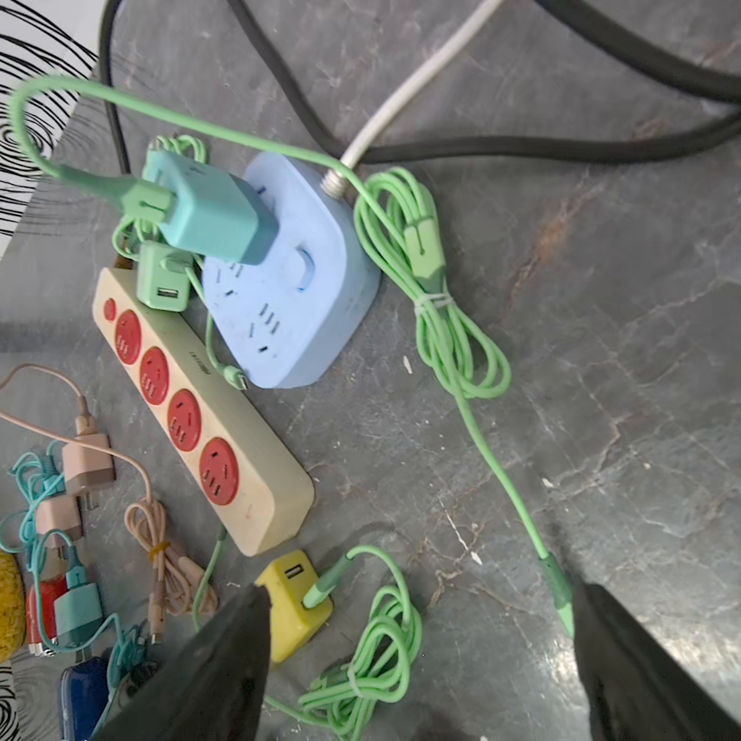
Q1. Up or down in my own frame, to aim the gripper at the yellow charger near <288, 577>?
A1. down

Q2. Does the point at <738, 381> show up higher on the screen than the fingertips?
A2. yes

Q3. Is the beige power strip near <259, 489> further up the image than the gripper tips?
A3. yes

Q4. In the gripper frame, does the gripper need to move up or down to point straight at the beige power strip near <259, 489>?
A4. down

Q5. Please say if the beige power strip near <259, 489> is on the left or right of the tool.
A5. left

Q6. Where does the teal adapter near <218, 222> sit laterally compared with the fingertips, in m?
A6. left: 0.091

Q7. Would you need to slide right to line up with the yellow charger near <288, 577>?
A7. no

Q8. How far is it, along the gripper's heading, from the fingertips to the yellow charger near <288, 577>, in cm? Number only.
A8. 9.5

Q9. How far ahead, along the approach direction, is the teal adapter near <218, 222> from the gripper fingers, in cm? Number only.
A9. 12.8

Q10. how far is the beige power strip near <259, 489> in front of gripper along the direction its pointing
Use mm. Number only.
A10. 112

